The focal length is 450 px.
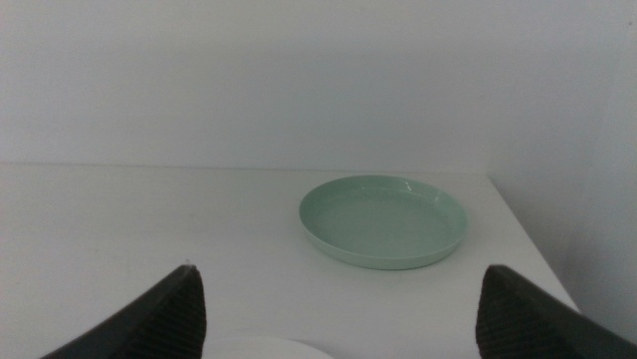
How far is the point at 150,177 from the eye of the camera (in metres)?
0.608

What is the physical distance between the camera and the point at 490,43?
0.579 m

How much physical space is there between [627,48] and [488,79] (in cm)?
17.4

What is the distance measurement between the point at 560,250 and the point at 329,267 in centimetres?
46.2

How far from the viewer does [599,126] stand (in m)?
0.623

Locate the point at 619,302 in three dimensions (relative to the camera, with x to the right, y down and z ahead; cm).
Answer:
(38.3, 15.8, 57.4)

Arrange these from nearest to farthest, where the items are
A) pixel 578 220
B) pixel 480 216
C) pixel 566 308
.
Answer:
1. pixel 566 308
2. pixel 480 216
3. pixel 578 220

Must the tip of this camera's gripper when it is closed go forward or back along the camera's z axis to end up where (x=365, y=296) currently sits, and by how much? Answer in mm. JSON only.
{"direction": "forward", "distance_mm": 285}

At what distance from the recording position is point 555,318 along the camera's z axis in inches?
3.45

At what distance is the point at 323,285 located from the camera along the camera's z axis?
1.348 feet

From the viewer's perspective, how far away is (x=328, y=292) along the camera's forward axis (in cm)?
40.4

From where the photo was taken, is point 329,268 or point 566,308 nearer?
point 566,308

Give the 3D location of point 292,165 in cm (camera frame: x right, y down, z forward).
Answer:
(-3.9, -2.0, 65.3)

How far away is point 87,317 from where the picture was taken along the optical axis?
1.195 feet

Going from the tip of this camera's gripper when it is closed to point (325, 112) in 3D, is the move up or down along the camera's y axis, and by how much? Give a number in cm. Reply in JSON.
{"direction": "up", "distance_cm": 12.3}

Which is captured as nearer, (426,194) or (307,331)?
(307,331)

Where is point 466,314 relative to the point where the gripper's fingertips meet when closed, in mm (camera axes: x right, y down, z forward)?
(120, 85, 269)

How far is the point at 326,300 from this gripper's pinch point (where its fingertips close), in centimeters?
28.7

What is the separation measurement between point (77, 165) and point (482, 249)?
21.47 inches

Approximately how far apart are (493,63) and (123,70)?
48.2cm

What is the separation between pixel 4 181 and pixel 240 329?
417 millimetres

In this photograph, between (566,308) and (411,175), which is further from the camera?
(411,175)

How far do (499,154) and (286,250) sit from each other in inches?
14.13

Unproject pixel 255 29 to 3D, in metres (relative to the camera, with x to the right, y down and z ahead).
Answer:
(-0.081, -0.189, 0.573)

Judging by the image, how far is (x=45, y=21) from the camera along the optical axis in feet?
1.857

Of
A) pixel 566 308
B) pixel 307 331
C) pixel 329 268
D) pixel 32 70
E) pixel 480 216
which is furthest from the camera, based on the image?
pixel 32 70

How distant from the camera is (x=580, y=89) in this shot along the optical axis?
1.972ft
